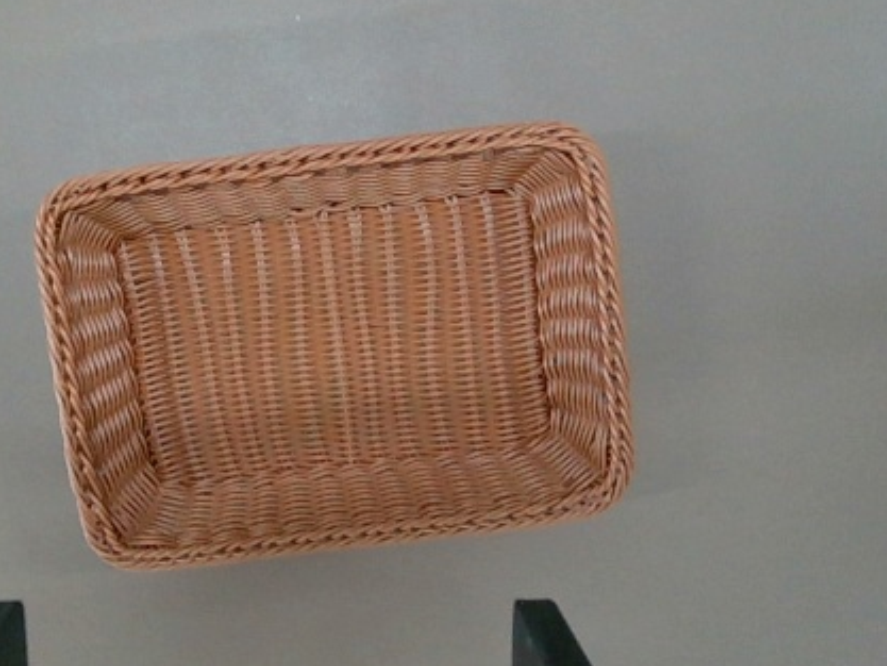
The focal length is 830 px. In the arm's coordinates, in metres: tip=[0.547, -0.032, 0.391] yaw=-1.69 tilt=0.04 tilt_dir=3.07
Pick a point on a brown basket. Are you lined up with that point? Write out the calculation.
Brown basket: pixel (324, 345)
Spot straight below the gripper: (307, 328)
Offset right in the image ≈ 0.010 m
Offset up in the image ≈ -0.012 m
Image right, in the arm's axes = (cos(yaw), sin(yaw)) = (cos(-1.69), sin(-1.69)) = (-0.119, -0.993)
Image up, in the arm's axes = (-sin(yaw), cos(yaw)) = (0.993, -0.119)
Move = offset right × image right + offset up × image up = 0.010 × (-0.119, -0.993) + (-0.012) × (0.993, -0.119) = (-0.013, -0.009) m
Goal = tip + move = (0.547, -0.032) + (-0.013, -0.009) = (0.534, -0.041) m
Distance to move = √((-0.013)² + (-0.009)²) = 0.016 m
Lined up (within 0.02 m)? 0.016 < 0.02, so yes
